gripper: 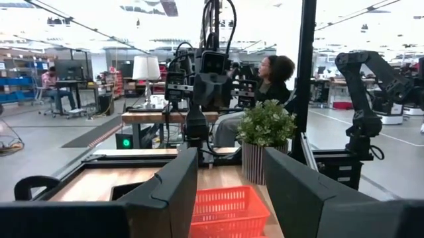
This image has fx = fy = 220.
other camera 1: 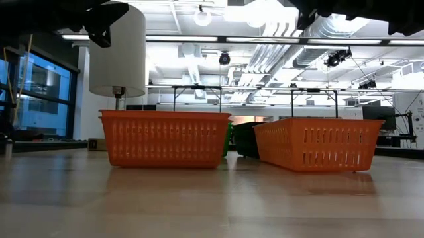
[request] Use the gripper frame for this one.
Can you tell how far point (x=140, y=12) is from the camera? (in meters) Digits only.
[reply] 4.74
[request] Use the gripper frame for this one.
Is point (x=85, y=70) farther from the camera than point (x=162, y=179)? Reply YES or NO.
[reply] YES
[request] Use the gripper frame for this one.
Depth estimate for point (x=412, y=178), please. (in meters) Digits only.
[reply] 2.43
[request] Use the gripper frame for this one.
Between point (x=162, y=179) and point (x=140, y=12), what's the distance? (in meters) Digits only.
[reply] 5.52
